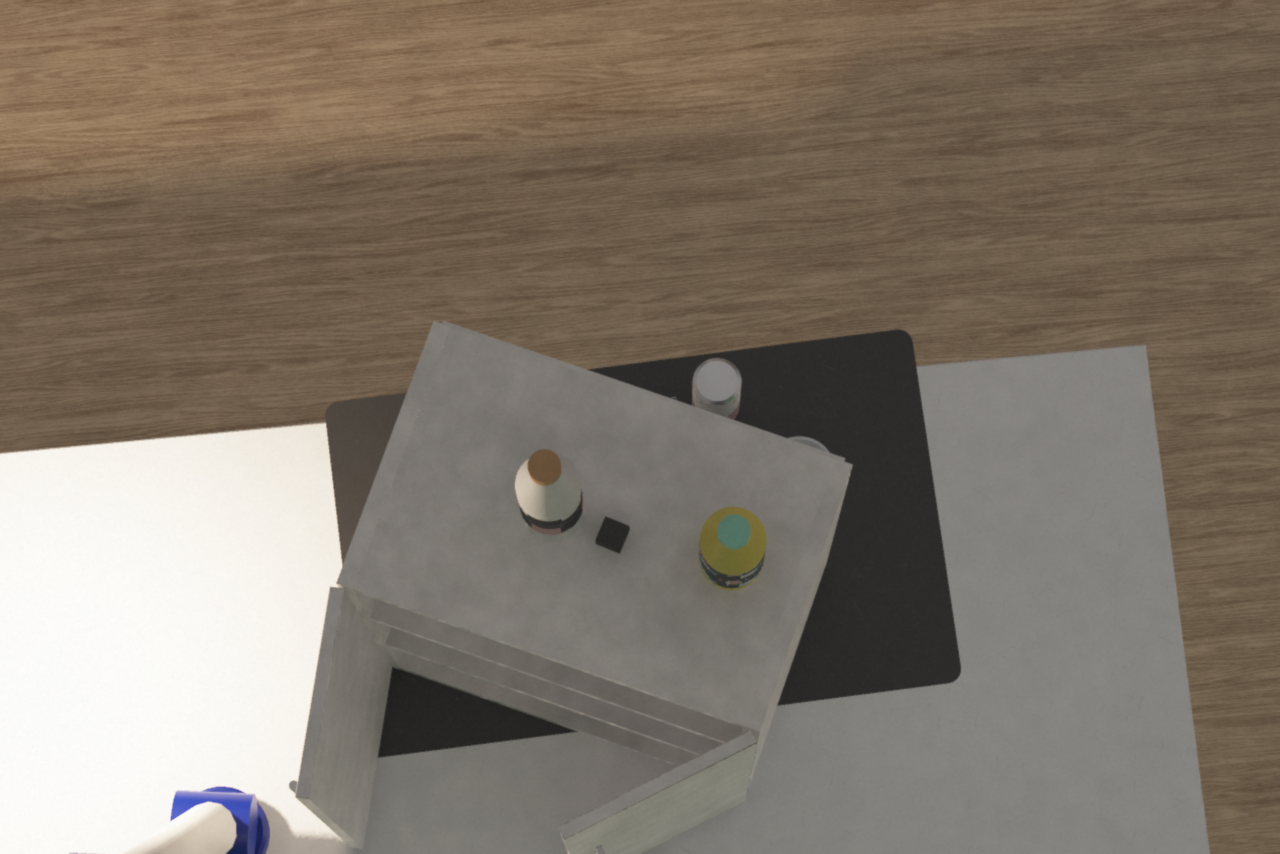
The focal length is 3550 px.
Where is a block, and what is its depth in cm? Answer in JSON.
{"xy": [612, 535], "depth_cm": 334.1}
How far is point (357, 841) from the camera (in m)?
3.82
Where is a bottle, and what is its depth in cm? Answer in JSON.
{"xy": [732, 548], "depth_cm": 321.1}
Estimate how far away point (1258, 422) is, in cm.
460.8
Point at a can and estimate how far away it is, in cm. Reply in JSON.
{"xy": [717, 387], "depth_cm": 385.7}
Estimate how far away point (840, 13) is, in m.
4.72
